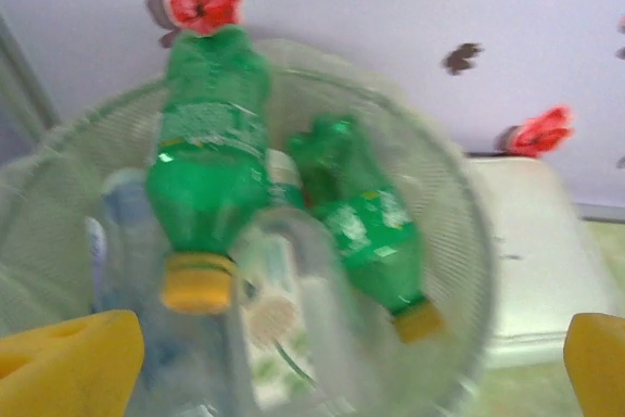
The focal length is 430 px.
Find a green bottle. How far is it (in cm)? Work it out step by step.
Position in the image: (208, 174)
Endpoints: (150, 168), (266, 171)
Apparent size = sqrt((266 - 150)^2 + (171 - 168)^2) = 116 px
Physical size ≈ 5.5 cm
Distance = focal length * physical size / apparent size = 430 * 5.5 / 116 = 20.4 cm
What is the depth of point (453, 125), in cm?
52.3
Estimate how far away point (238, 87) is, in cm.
23.3
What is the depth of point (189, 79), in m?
0.231
